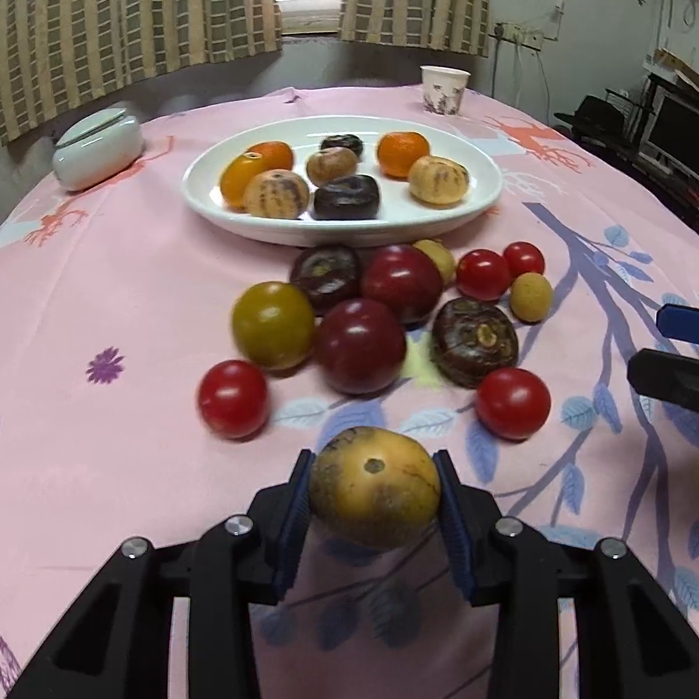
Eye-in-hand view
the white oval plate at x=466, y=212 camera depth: 194 millimeters
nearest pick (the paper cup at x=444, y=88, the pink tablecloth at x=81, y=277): the pink tablecloth
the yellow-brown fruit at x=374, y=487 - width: 39 millimeters
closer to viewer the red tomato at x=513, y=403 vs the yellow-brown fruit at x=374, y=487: the yellow-brown fruit
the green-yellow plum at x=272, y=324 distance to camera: 142 millimeters
